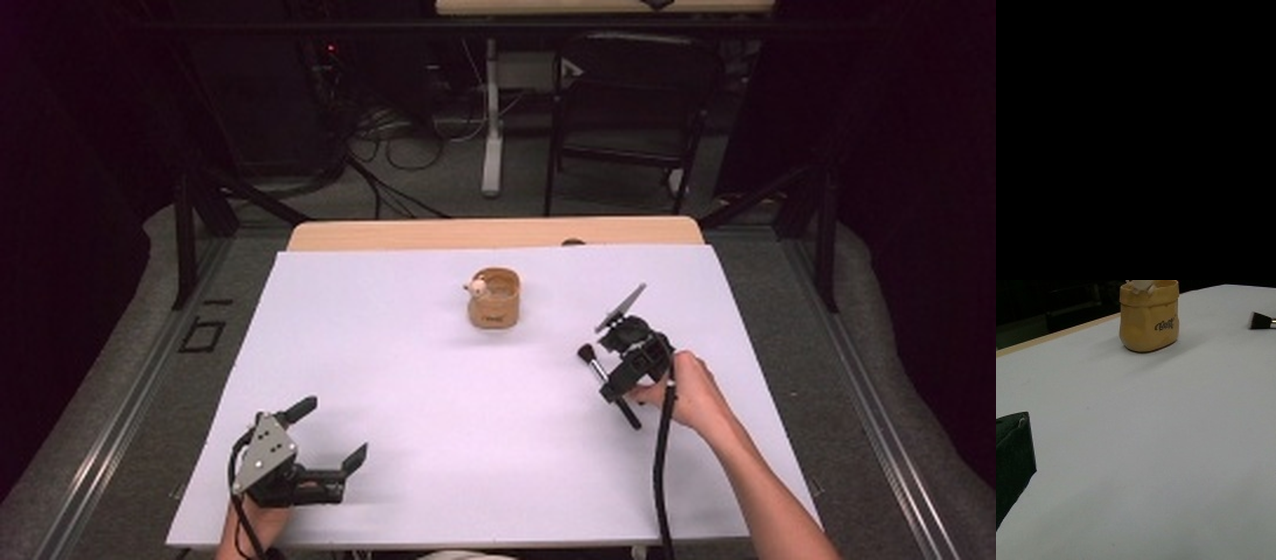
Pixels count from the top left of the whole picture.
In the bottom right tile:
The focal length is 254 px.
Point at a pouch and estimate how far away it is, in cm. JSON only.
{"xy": [1149, 315], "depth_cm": 31.5}
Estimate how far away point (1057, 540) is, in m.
0.14
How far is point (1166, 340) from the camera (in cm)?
34.4
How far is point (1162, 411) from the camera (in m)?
0.24
